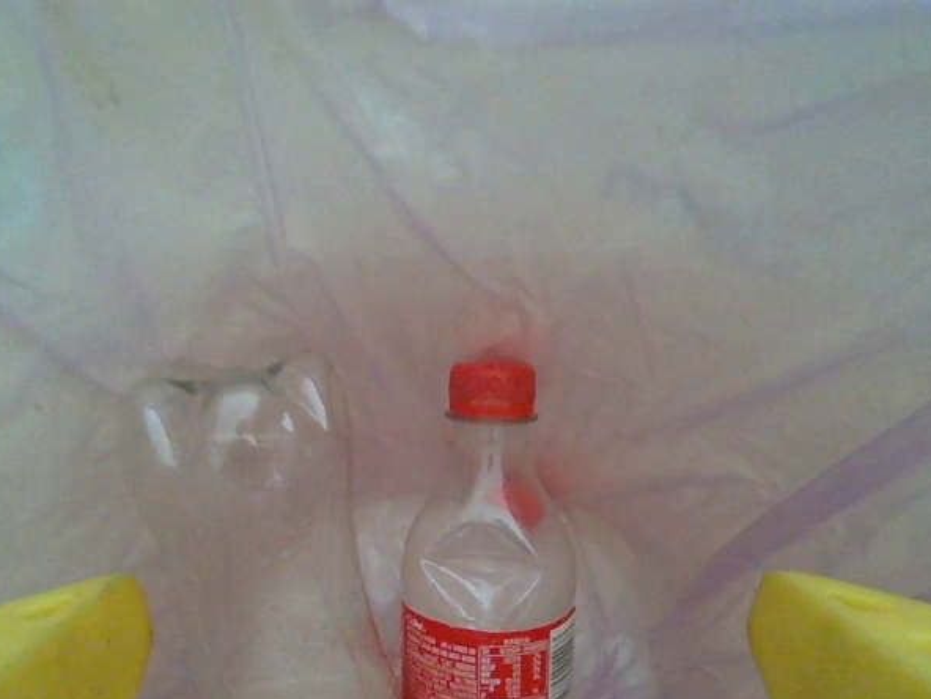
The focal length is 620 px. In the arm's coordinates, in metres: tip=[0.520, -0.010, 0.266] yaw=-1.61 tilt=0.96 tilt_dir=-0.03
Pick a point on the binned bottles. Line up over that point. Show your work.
Binned bottles: pixel (488, 632)
Where the gripper would land: (457, 666)
Offset right in the image ≈ 0.011 m
Offset up in the image ≈ 0.009 m
Image right, in the arm's axes = (cos(yaw), sin(yaw)) = (cos(-1.61), sin(-1.61)) = (-0.039, -0.999)
Image up, in the arm's axes = (-sin(yaw), cos(yaw)) = (0.999, -0.039)
Move = offset right × image right + offset up × image up = 0.011 × (-0.039, -0.999) + 0.009 × (0.999, -0.039) = (0.009, -0.011) m
Target = tip + move = (0.520, -0.010) + (0.009, -0.011) = (0.529, -0.021) m
Length of the move = √(0.009² + (-0.011)²) = 0.014 m
Lined up before moving (within 0.02 m)? 0.014 < 0.02, so yes
